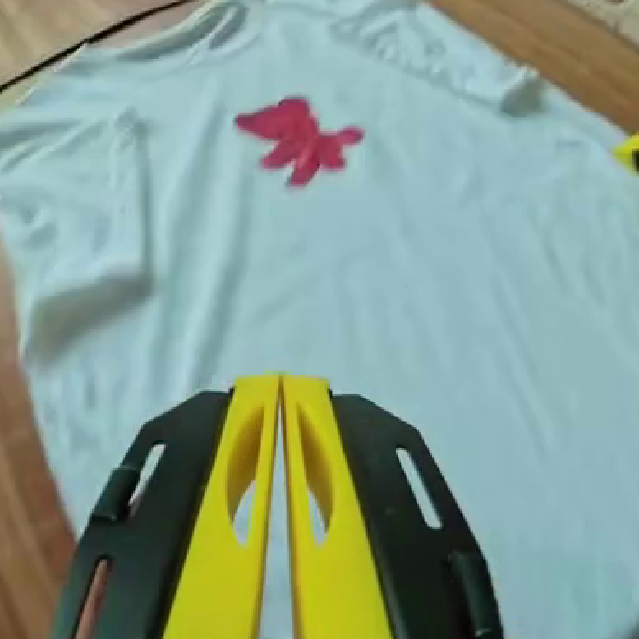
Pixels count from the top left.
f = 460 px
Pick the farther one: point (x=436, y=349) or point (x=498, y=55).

point (x=498, y=55)

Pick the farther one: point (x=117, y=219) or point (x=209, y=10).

point (x=209, y=10)

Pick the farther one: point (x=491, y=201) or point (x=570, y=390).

point (x=491, y=201)

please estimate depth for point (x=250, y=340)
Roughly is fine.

approx. 38cm

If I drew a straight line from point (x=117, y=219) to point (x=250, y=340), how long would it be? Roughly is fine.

approx. 21cm

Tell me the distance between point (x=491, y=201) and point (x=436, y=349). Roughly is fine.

approx. 18cm

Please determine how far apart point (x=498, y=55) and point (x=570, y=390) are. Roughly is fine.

approx. 52cm

